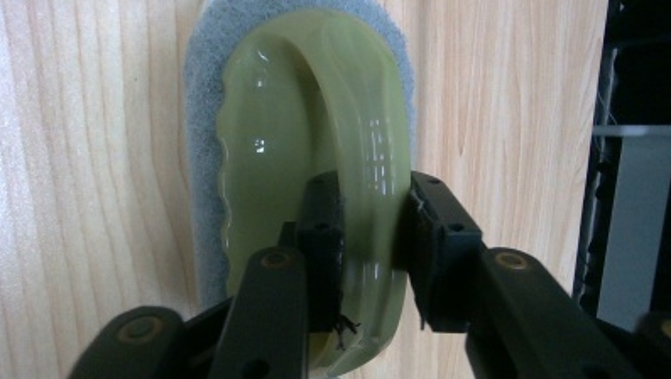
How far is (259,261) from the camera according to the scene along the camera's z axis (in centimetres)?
7.1

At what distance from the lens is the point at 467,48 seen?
21.8 centimetres

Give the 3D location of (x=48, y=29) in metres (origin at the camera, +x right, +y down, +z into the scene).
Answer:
(-0.086, -0.048, 0.109)

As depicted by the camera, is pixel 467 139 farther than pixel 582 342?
Yes

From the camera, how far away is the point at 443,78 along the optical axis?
212 mm

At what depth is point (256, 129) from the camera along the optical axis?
0.10 m

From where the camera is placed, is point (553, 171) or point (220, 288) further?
point (553, 171)

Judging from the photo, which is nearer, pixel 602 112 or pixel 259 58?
pixel 259 58

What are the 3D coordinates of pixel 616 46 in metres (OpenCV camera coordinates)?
(0.990, -0.504, 1.282)

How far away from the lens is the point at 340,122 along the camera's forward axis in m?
0.09

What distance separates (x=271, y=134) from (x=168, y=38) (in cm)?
6.3

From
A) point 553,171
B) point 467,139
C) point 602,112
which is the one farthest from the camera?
point 602,112

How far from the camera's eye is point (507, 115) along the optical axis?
25.3 cm

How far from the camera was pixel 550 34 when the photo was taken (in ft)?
0.88

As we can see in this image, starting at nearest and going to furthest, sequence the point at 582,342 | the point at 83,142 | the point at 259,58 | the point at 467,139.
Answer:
the point at 582,342
the point at 259,58
the point at 83,142
the point at 467,139

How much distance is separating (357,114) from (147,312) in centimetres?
6.0

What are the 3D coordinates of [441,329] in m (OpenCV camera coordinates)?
(0.024, 0.031, 0.081)

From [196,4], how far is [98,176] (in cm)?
6.9

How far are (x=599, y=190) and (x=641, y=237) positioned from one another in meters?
0.41

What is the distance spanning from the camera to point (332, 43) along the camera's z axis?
0.09 m

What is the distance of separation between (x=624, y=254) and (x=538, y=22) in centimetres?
157.7

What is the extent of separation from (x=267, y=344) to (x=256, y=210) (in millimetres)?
57

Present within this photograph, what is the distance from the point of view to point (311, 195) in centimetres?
9.0
